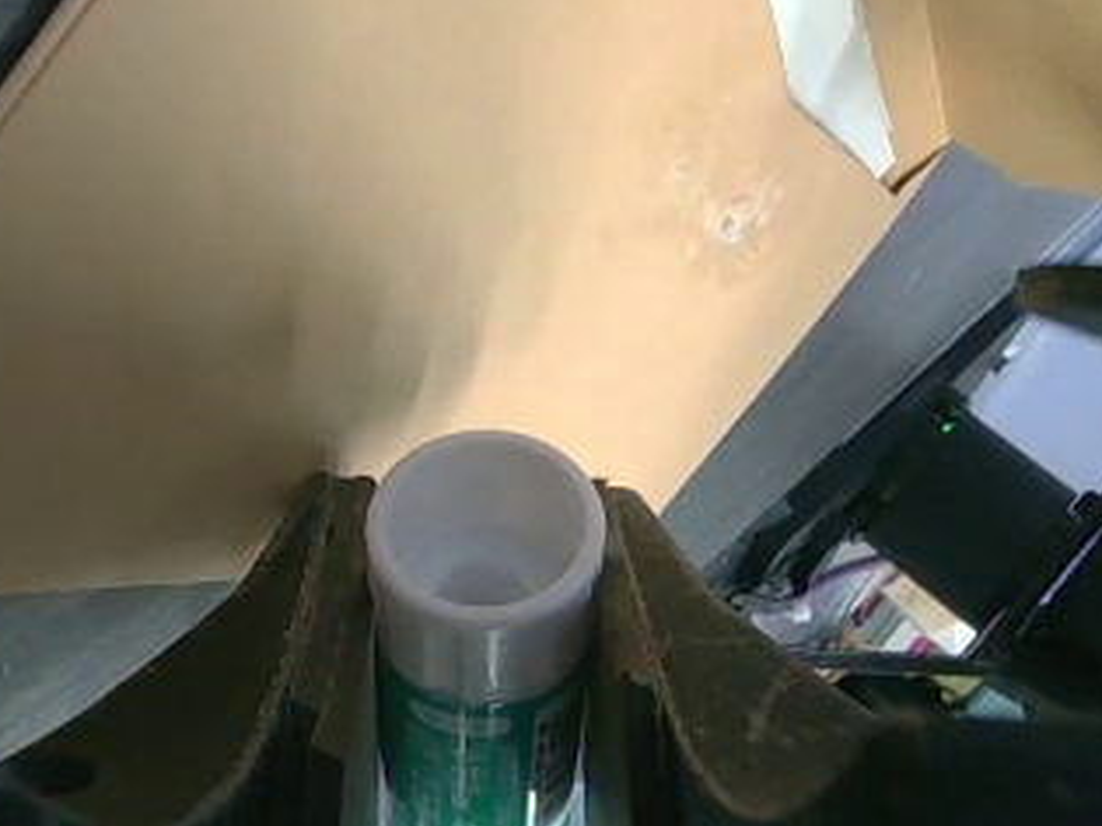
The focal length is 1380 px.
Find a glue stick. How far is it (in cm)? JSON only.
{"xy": [488, 530], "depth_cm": 11.3}
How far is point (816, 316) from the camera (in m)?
0.28
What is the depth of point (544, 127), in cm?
13.7
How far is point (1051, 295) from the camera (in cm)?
17.7
